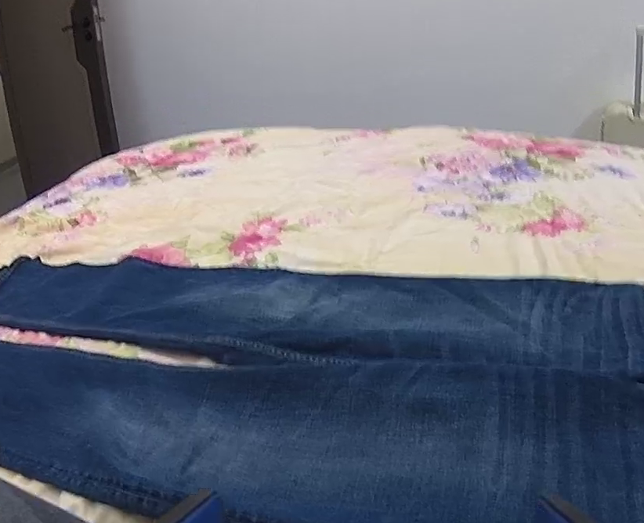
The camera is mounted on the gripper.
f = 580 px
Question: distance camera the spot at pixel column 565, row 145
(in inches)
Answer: 47.7 in

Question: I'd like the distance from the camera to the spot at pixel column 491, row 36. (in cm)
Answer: 216.2 cm

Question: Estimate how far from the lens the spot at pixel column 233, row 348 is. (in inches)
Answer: 23.1 in

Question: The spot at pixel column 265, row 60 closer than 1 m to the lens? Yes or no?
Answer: No

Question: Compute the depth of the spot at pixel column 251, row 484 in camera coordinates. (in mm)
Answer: 419 mm

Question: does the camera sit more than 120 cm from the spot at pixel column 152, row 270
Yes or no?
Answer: No

